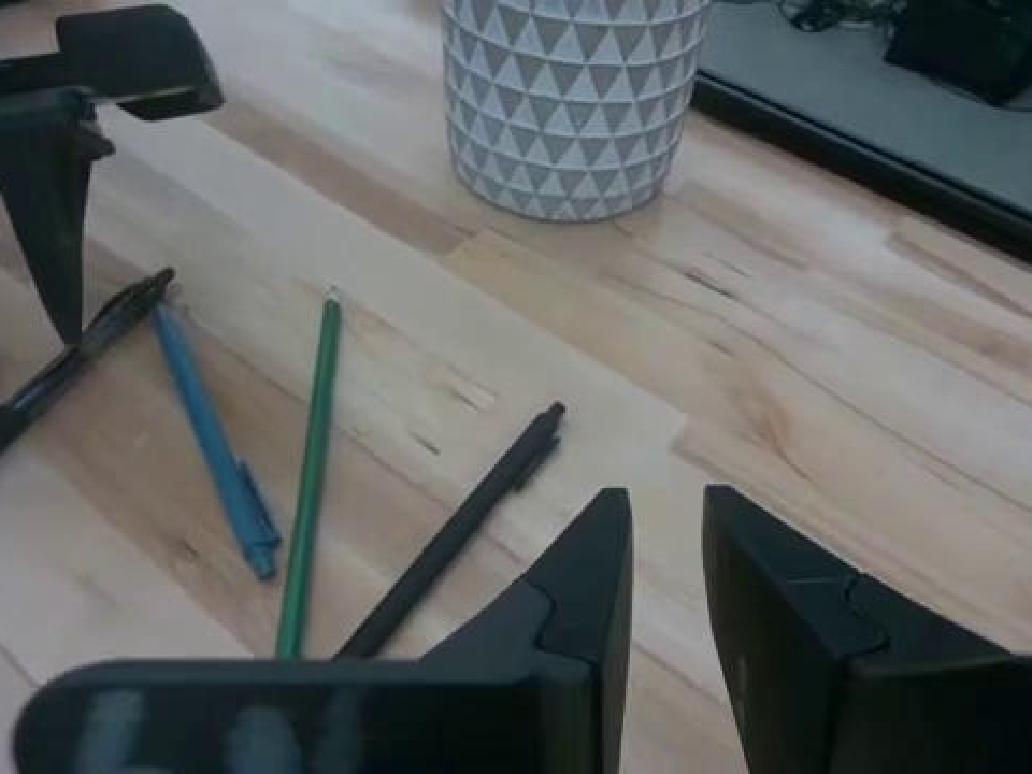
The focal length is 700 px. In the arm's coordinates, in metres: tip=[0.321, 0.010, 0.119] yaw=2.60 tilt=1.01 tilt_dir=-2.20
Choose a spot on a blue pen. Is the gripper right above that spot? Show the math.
Blue pen: at (241, 497)
Spot straight below the gripper: (573, 714)
Error right in the image ≈ -0.123 m
Error up in the image ≈ 0.069 m
Image right, in the arm's axes = (cos(yaw), sin(yaw)) = (cos(2.60), sin(2.60)) = (-0.857, 0.516)
Image up, in the arm's axes = (-sin(yaw), cos(yaw)) = (-0.516, -0.857)
Move = error right * image right + error up * image up = -0.123 * (-0.857, 0.516) + 0.069 * (-0.516, -0.857) = (0.070, -0.123) m
New position = tip + move = (0.321, 0.010) + (0.070, -0.123) = (0.391, -0.113) m
Distance to move = sqrt(0.070^2 + (-0.123)^2) = 0.142 m
Lined up (within 0.02 m)? 0.142 >= 0.02, so no
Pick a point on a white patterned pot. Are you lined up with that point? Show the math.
White patterned pot: at (570, 72)
Spot straight below the gripper: (573, 714)
Error right in the image ≈ -0.016 m
Error up in the image ≈ 0.250 m
Image right, in the arm's axes = (cos(yaw), sin(yaw)) = (cos(2.60), sin(2.60)) = (-0.857, 0.516)
Image up, in the arm's axes = (-sin(yaw), cos(yaw)) = (-0.516, -0.857)
Move = error right * image right + error up * image up = -0.016 * (-0.857, 0.516) + 0.250 * (-0.516, -0.857) = (-0.115, -0.223) m
New position = tip + move = (0.321, 0.010) + (-0.115, -0.223) = (0.206, -0.213) m
Distance to move = sqrt((-0.115)^2 + (-0.223)^2) = 0.251 m
Lined up (within 0.02 m)? 0.251 >= 0.02, so no
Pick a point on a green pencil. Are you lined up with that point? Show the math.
Green pencil: at (323, 388)
Spot straight below the gripper: (573, 714)
Error right in the image ≈ -0.107 m
Error up in the image ≈ 0.124 m
Image right, in the arm's axes = (cos(yaw), sin(yaw)) = (cos(2.60), sin(2.60)) = (-0.857, 0.516)
Image up, in the arm's axes = (-sin(yaw), cos(yaw)) = (-0.516, -0.857)
Move = error right * image right + error up * image up = -0.107 * (-0.857, 0.516) + 0.124 * (-0.516, -0.857) = (0.028, -0.161) m
New position = tip + move = (0.321, 0.010) + (0.028, -0.161) = (0.349, -0.151) m
Distance to move = sqrt(0.028^2 + (-0.161)^2) = 0.163 m
Lined up (within 0.02 m)? 0.163 >= 0.02, so no
